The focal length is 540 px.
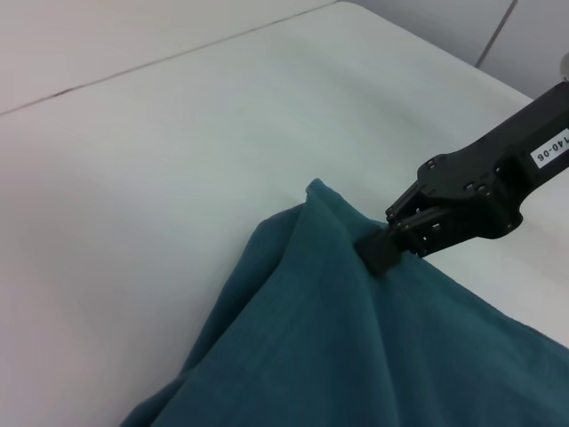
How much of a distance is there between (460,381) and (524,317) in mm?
99

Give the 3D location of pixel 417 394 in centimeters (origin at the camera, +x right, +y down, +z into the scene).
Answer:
(7.4, 9.4, 29.0)

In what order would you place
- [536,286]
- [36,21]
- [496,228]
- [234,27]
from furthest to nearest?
[234,27], [36,21], [536,286], [496,228]

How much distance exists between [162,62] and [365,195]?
0.730 ft

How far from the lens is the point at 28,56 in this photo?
1.438 ft

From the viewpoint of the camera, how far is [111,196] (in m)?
0.35

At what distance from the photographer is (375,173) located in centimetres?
45.1

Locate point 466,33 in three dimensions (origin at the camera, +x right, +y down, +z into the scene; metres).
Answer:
(0.249, -0.245, 0.727)

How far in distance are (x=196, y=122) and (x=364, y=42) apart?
0.32 m

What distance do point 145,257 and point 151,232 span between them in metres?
0.02

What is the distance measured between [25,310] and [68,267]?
0.03 meters

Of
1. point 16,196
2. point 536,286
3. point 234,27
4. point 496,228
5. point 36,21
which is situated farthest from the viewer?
point 234,27

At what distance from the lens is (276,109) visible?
486 millimetres

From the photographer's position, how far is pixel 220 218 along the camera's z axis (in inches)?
14.14

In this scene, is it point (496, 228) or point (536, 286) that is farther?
point (536, 286)

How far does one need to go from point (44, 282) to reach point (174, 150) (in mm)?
148

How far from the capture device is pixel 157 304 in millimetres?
295

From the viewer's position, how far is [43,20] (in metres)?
0.49

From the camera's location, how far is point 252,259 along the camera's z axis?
0.31 metres

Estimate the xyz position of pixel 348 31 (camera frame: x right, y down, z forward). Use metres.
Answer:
(0.085, -0.229, 0.672)

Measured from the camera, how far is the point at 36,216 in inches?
12.55

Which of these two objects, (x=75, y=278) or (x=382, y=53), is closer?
(x=75, y=278)
